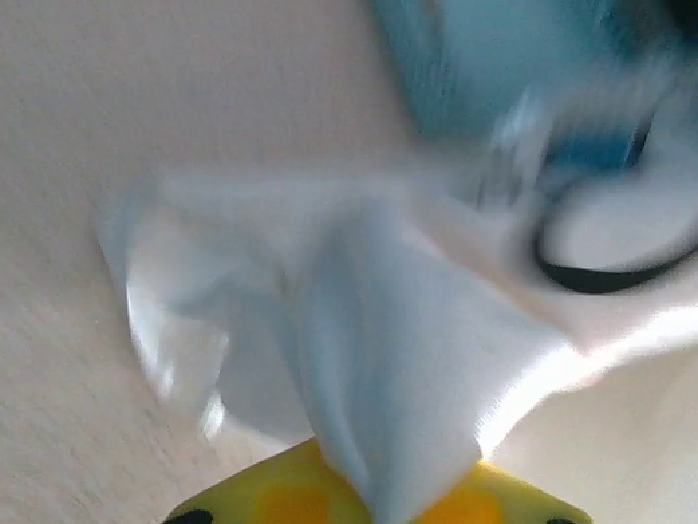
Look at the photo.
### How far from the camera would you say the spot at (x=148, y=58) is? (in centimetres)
34.9 centimetres

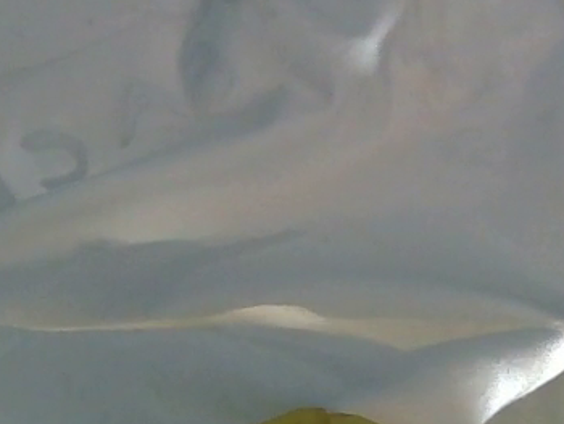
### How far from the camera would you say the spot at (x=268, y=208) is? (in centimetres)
24.1 centimetres

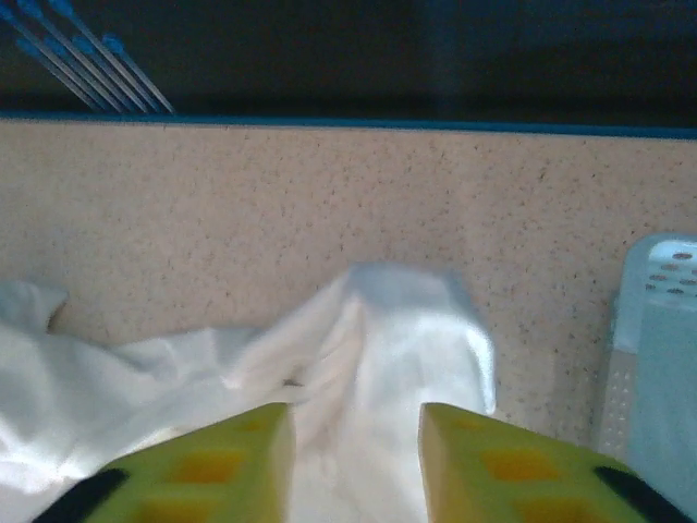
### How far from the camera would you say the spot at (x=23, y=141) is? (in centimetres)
50.4 centimetres

